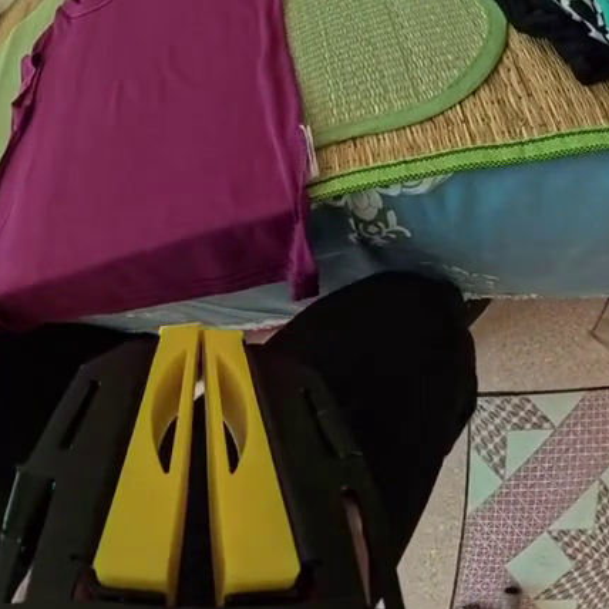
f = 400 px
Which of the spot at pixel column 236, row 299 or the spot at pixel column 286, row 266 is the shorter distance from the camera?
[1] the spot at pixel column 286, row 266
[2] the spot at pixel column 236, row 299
[1]
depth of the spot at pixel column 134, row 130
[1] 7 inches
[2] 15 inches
[2]
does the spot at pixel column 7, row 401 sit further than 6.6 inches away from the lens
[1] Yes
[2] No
[1]
